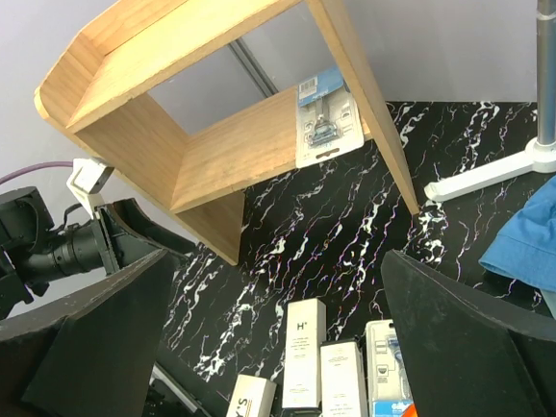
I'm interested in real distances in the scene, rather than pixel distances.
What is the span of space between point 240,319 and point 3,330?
2.240 feet

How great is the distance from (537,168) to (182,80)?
733mm

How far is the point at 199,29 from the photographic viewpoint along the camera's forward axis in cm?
46.6

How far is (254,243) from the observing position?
82.3cm

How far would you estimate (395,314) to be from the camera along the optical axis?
12.8cm

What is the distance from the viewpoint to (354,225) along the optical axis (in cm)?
71.5

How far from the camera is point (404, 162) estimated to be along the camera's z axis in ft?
2.210

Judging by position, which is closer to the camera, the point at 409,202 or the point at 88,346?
the point at 88,346

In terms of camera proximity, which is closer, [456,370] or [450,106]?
[456,370]

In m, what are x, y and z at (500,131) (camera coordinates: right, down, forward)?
(0.396, -0.138, 0.664)

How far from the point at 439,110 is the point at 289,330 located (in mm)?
527

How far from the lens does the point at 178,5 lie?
577 millimetres

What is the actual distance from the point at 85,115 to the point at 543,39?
0.585 metres

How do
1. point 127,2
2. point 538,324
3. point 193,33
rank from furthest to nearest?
point 127,2
point 193,33
point 538,324

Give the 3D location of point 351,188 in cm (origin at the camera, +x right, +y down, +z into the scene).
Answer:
(15.0, -4.0, 76.9)

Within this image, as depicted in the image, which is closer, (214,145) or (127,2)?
(127,2)

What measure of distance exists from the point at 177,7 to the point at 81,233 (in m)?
0.373

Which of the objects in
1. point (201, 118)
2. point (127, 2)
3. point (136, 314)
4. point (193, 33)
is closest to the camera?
point (136, 314)

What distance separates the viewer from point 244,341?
0.693m

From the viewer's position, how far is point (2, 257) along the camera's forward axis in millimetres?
418

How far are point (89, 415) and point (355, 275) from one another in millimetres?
599

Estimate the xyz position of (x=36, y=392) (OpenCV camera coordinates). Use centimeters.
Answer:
(-4.3, 3.3, 6.7)

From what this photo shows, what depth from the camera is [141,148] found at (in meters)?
0.653
